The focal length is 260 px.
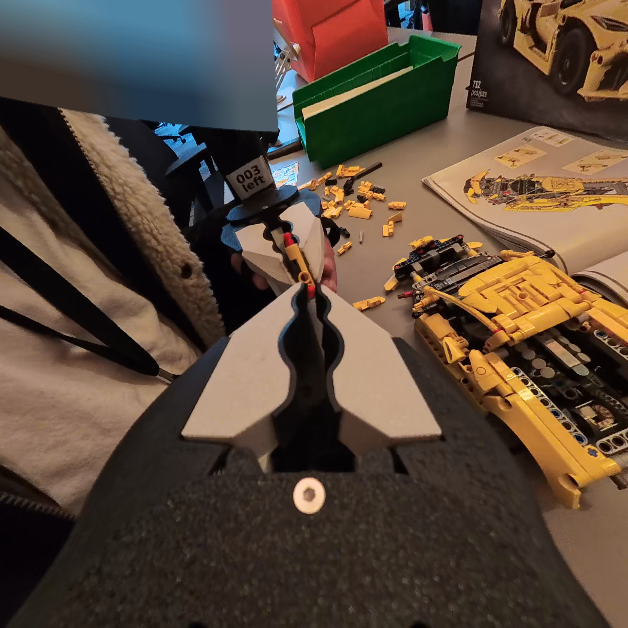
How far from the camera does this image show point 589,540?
0.537 ft

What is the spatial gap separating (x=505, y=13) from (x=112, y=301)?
2.085ft

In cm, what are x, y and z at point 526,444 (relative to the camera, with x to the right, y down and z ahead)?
(13.6, 8.4, 16.9)

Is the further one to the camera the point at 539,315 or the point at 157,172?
the point at 157,172

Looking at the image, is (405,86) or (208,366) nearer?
(208,366)

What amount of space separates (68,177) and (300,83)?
1.148 meters

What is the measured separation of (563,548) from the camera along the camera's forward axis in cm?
16.5

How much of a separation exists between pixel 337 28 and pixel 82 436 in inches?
45.40

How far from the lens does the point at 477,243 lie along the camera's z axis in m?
0.312

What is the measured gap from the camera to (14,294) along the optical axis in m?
0.159

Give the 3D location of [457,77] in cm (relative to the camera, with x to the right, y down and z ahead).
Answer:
(32.9, -54.1, 60.4)

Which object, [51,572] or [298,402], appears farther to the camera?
[298,402]

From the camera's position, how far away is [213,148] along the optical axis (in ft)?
0.730

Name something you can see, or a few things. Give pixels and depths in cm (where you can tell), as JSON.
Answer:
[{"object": "half-built yellow car", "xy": [503, 340], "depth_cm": 18.5}, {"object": "open instruction booklet", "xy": [530, 190], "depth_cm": 33.7}, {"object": "green bin", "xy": [374, 102], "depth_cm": 47.2}, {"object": "red pin", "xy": [311, 291]}]

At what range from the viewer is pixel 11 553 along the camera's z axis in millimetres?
122

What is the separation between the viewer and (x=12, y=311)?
154 mm

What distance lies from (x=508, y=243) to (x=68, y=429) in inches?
16.50

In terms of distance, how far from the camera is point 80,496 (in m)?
0.151
